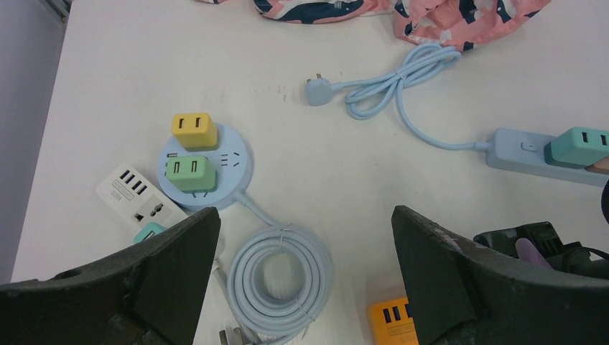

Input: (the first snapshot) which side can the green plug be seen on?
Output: Left.
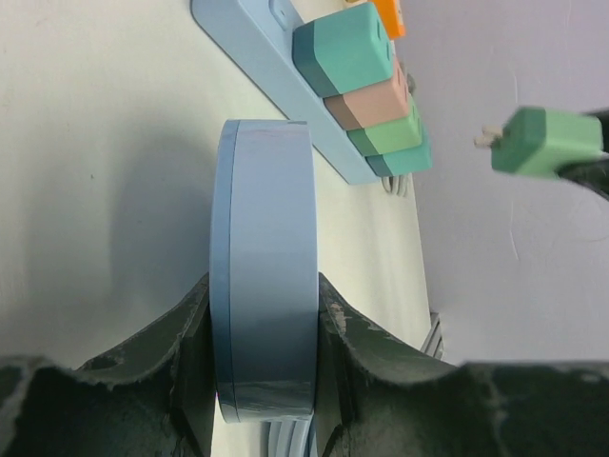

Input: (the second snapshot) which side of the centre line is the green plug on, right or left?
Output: Right.
